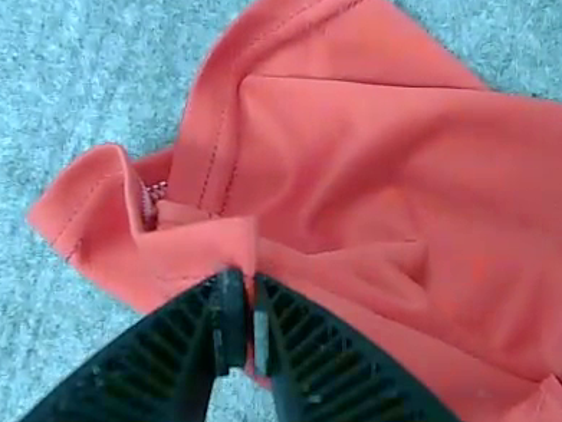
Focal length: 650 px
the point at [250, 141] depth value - 20 centimeters.
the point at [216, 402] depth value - 22 centimeters.
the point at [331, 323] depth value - 11 centimeters.
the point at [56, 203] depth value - 19 centimeters.
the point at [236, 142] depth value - 20 centimeters.
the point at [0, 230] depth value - 21 centimeters.
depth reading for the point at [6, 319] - 22 centimeters.
